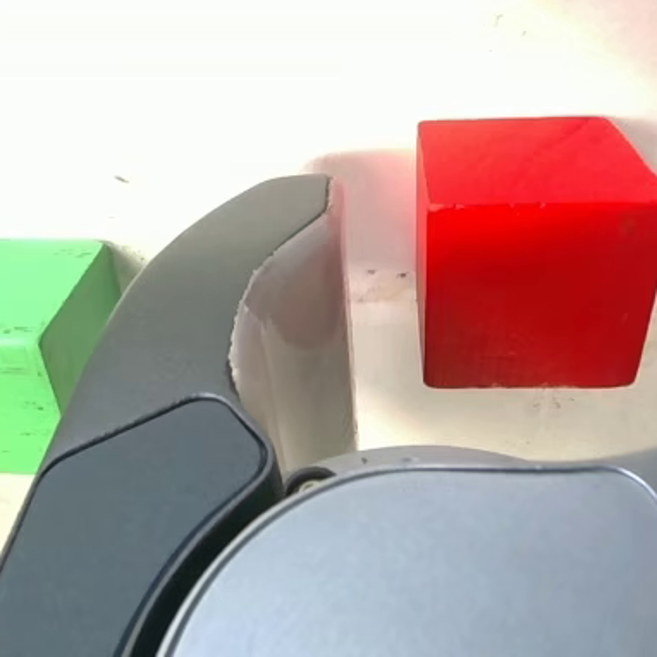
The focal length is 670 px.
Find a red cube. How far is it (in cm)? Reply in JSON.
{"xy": [544, 219], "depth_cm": 11.0}
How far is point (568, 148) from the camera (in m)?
0.128
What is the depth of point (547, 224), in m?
0.110
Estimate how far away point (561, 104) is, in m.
0.141
